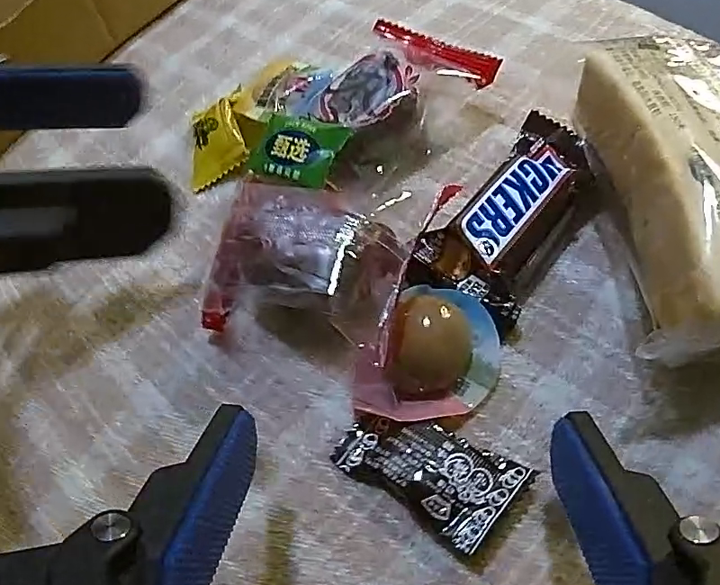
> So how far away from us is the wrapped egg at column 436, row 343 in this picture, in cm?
15 centimeters
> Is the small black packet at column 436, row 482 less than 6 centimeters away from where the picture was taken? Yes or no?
no
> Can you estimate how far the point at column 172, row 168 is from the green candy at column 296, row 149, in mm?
72 millimeters
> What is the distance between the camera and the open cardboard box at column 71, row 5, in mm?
240 millimeters
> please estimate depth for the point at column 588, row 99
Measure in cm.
17 centimeters
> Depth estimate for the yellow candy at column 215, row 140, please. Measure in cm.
21 centimeters
